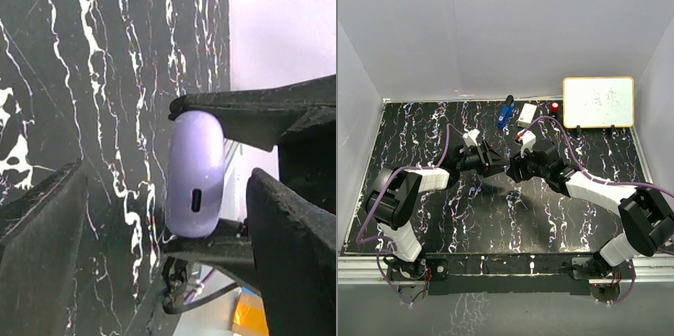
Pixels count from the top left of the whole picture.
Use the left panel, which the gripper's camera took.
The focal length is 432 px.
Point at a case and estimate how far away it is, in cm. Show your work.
Pixel: (195, 171)
Edges: (192, 238), (200, 110)
Size in pixels = sqrt((200 - 192)**2 + (238 - 110)**2) = 128 px
Actual size ~ 4.6 cm
Depth = focal length * actual size / size in pixels = 432 * 4.6 / 128 = 15.5 cm
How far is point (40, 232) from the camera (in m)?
0.099
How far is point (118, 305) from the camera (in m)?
0.380
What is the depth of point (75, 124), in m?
0.287
